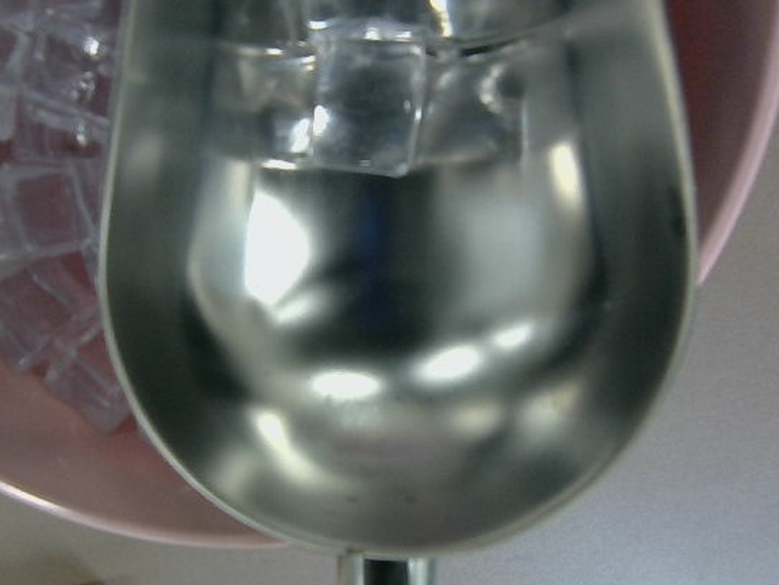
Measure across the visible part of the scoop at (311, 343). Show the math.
Real span ~ 11.2 cm
Opposite edges: (110, 343), (679, 343)
Apparent span = 679 - 110 = 569 px
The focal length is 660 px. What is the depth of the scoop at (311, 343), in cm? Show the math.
Depth = focal length * real span / apparent span = 660 * 11.2 / 569 = 13.0 cm
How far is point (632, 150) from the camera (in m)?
0.13
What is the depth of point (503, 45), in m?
0.13
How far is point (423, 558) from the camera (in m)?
0.12
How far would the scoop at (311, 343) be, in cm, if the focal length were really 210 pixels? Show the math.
Depth = focal length * real span / apparent span = 210 * 11.2 / 569 = 4.1 cm
